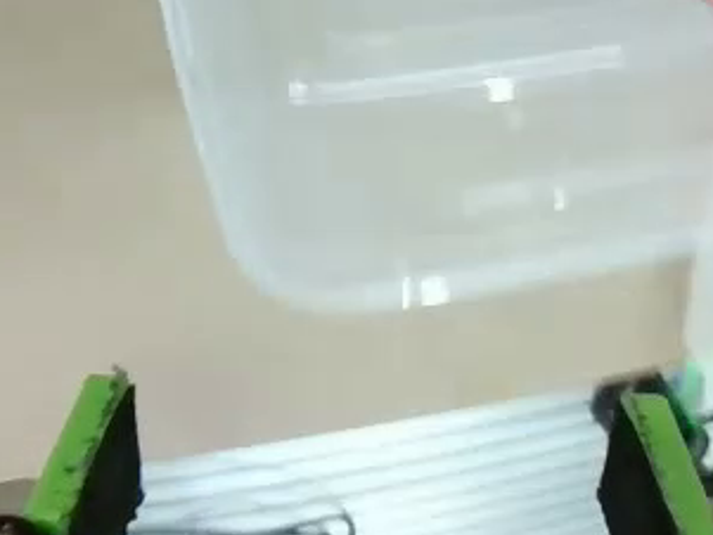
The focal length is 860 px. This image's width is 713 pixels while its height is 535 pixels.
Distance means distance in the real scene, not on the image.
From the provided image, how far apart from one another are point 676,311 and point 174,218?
35.4 cm

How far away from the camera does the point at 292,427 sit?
54.8 cm

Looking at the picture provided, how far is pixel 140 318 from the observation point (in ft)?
1.55

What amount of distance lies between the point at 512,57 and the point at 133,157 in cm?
19.4

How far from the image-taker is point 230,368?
1.670 feet

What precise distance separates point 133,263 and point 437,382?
214 millimetres

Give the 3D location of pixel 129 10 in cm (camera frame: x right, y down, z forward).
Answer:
(-10.6, -11.9, 37.8)

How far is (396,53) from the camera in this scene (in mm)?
387

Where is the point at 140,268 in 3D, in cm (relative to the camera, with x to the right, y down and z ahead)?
(-11.7, 0.2, 45.7)

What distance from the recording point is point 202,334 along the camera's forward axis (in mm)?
490

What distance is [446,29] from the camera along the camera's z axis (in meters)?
0.38

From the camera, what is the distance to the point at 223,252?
0.46 m

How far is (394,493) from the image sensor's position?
0.83 meters

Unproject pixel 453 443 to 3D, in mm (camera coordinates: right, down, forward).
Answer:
(93, 170, 812)

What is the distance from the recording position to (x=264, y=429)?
0.54 metres

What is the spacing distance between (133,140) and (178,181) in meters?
0.03
